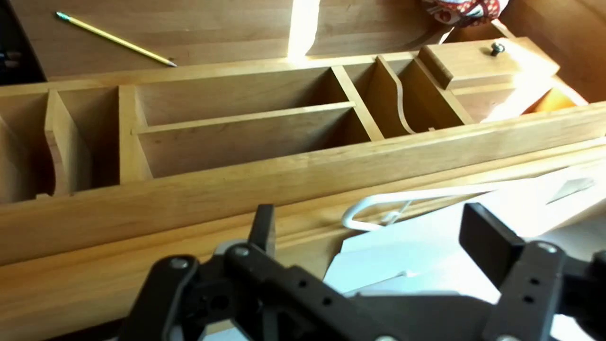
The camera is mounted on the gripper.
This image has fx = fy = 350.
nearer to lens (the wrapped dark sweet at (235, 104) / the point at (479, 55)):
Wrapped dark sweet not visible
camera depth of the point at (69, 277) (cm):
24.2
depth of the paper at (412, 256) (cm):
41.4
